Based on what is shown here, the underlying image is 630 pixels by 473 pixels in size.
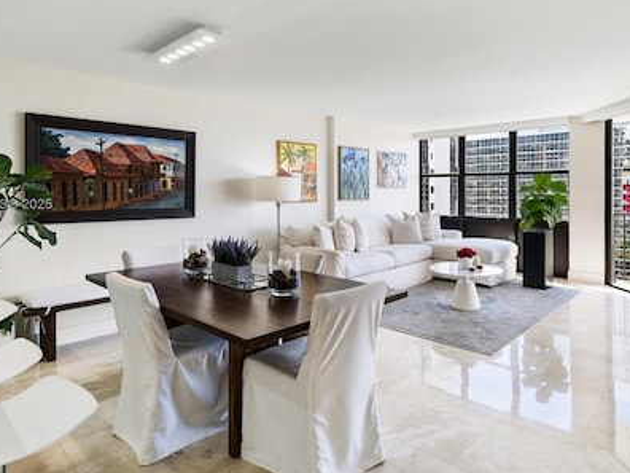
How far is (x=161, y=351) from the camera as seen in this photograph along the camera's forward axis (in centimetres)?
226

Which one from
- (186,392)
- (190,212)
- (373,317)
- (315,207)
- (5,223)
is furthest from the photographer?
(315,207)

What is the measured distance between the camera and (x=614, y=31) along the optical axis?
2.55 metres

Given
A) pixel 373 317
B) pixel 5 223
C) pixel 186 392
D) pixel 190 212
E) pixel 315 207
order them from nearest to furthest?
pixel 373 317 → pixel 186 392 → pixel 5 223 → pixel 190 212 → pixel 315 207

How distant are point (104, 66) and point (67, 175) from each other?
3.29 feet

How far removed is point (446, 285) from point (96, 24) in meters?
4.85

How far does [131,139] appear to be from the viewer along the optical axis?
428 centimetres

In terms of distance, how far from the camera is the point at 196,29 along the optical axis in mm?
2732

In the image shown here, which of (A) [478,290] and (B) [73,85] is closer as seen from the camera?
(B) [73,85]

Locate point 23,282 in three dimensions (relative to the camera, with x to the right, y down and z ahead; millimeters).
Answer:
(-2355, 358, 3853)

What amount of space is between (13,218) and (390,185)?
5015mm

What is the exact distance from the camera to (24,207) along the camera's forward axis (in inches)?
147

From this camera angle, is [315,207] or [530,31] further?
[315,207]

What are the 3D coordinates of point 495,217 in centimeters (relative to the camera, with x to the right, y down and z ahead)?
(302, -32, 693)

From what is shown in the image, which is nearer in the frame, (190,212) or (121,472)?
(121,472)

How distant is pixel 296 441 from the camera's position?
2032 mm

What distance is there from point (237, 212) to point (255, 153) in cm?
75

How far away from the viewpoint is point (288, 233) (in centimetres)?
544

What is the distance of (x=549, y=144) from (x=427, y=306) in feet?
11.3

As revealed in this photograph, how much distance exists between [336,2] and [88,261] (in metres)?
3.21

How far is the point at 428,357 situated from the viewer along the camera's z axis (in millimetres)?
3446

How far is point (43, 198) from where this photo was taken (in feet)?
12.5

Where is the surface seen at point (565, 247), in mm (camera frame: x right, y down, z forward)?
(3676, 160, 6028)
